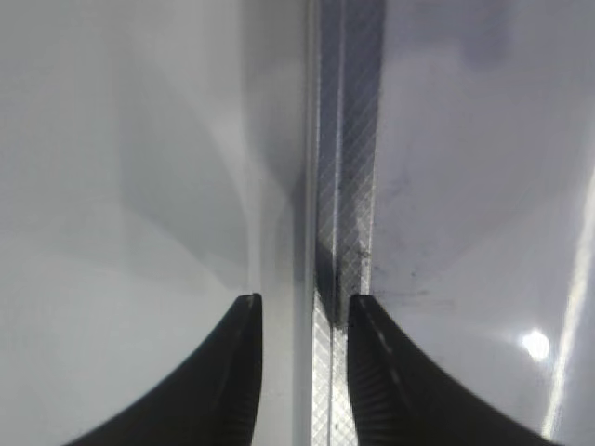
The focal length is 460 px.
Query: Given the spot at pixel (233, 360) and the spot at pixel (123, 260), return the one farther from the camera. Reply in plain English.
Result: As for the spot at pixel (233, 360) and the spot at pixel (123, 260), the farther away is the spot at pixel (123, 260).
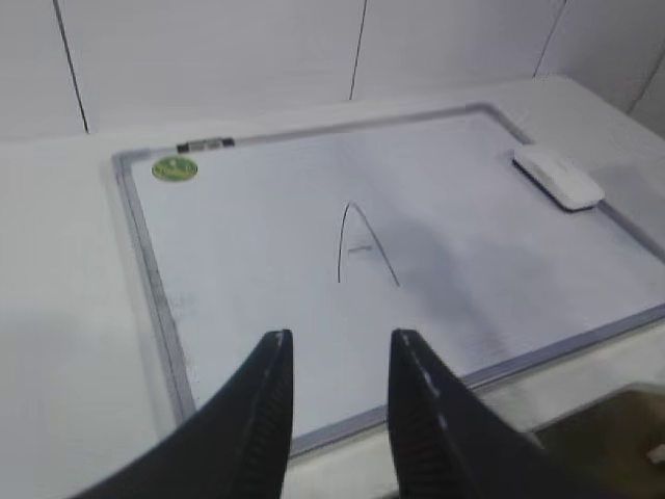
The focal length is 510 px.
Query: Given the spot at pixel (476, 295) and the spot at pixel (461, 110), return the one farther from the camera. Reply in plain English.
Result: As for the spot at pixel (476, 295) and the spot at pixel (461, 110), the farther away is the spot at pixel (461, 110).
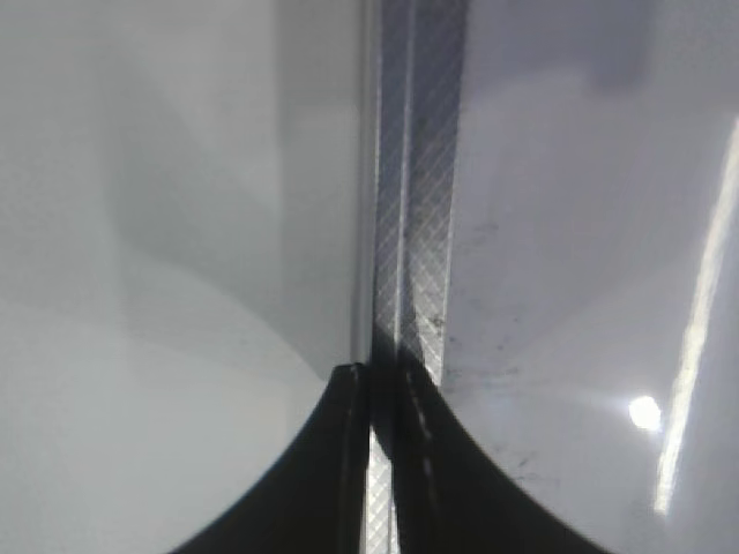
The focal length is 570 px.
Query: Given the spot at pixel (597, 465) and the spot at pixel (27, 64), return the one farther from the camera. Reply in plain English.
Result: As for the spot at pixel (597, 465) and the spot at pixel (27, 64), the farther away is the spot at pixel (597, 465).
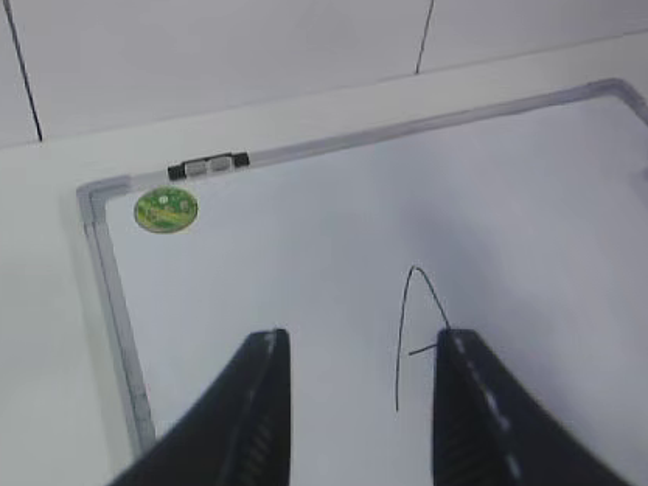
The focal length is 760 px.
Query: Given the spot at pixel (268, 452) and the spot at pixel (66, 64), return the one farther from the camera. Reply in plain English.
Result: As for the spot at pixel (268, 452) and the spot at pixel (66, 64), the farther away is the spot at pixel (66, 64).
